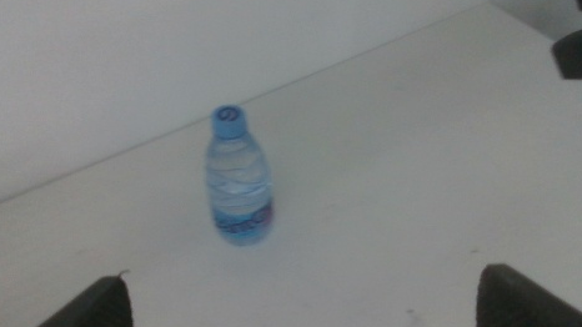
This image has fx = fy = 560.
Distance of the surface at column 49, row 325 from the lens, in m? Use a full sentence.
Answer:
The surface at column 49, row 325 appears at a camera distance of 0.093 meters.
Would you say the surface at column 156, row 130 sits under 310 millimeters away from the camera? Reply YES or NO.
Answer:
NO
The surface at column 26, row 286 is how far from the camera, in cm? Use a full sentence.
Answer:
From the viewpoint of this photo, the surface at column 26, row 286 is 57.5 centimeters away.
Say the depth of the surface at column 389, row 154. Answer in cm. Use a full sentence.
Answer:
The range from the camera to the surface at column 389, row 154 is 67.4 centimeters.
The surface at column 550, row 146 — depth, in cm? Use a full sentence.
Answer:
The surface at column 550, row 146 lies at roughly 66.9 centimeters from the camera.
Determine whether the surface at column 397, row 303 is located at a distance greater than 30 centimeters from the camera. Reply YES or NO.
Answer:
YES
